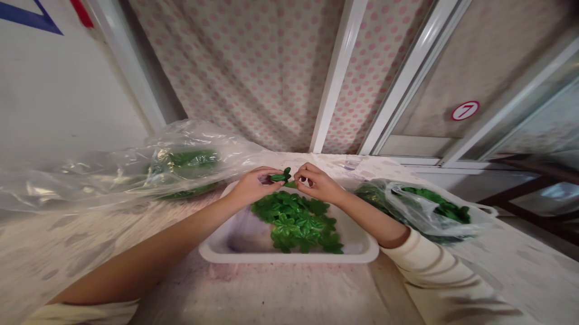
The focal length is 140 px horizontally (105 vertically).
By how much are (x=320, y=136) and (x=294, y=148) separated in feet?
0.79

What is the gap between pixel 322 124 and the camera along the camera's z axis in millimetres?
668

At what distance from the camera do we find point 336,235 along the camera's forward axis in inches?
11.82

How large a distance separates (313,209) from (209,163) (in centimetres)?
28.5

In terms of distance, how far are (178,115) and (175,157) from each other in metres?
0.76

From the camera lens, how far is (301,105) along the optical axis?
69.7 centimetres

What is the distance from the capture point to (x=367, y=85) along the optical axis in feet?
2.12

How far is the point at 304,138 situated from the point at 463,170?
3.653 feet

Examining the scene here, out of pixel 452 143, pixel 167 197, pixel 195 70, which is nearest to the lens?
pixel 167 197

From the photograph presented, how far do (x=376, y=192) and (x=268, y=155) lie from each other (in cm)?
29.3

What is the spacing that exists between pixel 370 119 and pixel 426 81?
27.1 centimetres

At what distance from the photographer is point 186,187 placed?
0.28 metres

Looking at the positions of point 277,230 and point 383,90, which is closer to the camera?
point 277,230

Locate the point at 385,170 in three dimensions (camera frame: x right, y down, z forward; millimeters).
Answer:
(444, 45, 618)

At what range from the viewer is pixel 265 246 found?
0.28 m

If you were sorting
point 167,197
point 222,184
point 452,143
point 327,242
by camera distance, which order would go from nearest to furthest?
point 327,242 < point 167,197 < point 222,184 < point 452,143

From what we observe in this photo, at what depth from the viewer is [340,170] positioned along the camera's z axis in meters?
0.59

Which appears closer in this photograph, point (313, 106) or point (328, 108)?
point (328, 108)

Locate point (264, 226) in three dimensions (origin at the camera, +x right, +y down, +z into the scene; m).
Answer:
(-0.041, 0.183, 0.308)

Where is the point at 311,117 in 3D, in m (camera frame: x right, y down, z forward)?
(0.145, -0.318, 0.742)

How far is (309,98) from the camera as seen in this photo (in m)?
0.68

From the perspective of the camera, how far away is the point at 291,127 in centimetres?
77.6

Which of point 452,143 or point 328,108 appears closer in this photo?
point 328,108
